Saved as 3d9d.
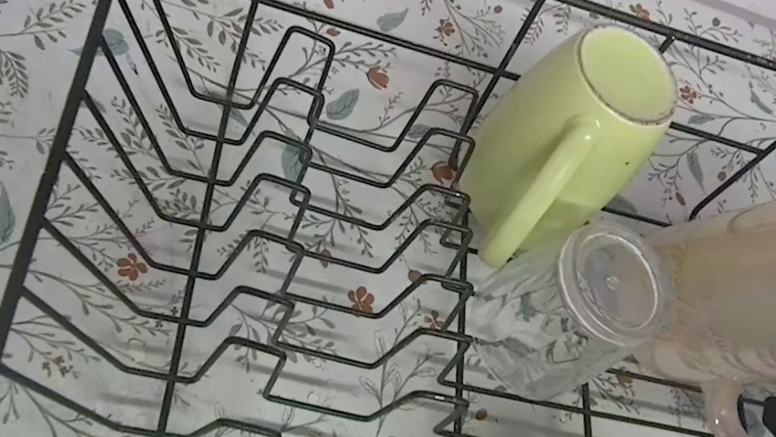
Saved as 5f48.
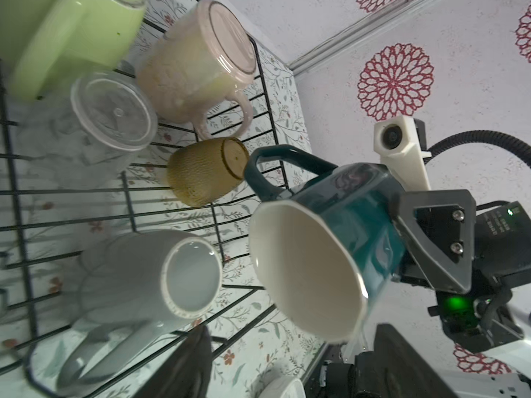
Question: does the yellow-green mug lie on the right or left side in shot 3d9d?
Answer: right

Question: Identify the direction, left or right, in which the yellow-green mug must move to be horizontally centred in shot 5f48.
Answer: right

